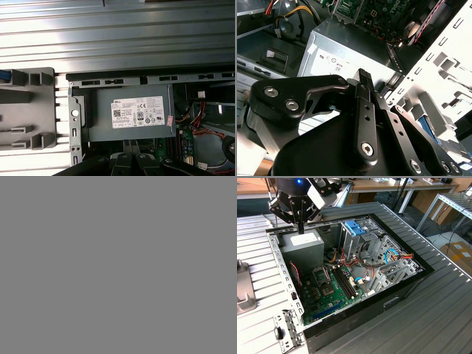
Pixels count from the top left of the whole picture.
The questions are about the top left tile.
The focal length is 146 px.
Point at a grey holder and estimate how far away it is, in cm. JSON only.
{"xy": [31, 110], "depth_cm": 37.0}
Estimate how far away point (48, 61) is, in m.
0.38
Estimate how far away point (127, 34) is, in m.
0.38
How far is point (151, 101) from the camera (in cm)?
21.7
